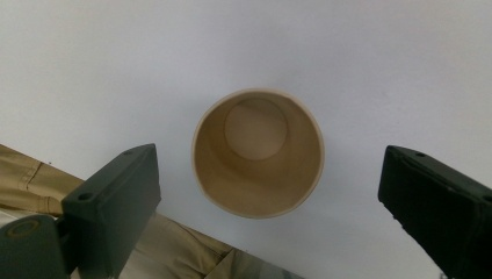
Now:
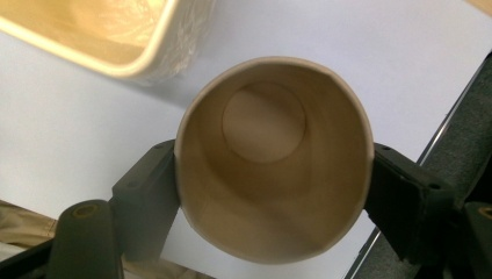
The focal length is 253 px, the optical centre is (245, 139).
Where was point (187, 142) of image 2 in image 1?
on the gripper
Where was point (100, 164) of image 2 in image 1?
[85, 56]
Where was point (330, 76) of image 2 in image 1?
moved
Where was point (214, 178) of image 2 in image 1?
moved
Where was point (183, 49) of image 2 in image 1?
out of view
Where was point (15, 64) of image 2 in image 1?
out of view
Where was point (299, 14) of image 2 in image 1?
out of view
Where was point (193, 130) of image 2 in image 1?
on the gripper
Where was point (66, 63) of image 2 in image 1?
out of view
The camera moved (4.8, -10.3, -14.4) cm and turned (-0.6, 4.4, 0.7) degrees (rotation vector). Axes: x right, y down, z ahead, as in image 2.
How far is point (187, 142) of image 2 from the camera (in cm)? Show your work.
In image 1: it moves with the camera, so can't triangulate
Depth ≈ 9.2 cm
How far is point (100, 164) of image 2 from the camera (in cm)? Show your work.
In image 1: (85, 56)
Lens distortion: small
Corrected for the turn = (85, 56) rotated by (0.6, -4.4, -0.7) degrees = (55, 51)
Disparity in y = 51 − 164 = -113 px
Pixels from centre = 51 − 139 = -88 px
Depth = (focal length × move down − pixels from centre × move ahead) / disparity = (253 × (-10.3) − (-88) × (-14.4)) / (-113) = (-2605.9 − 1267.2) / (-113) = -3873.1 / (-113) = 34.3 cm
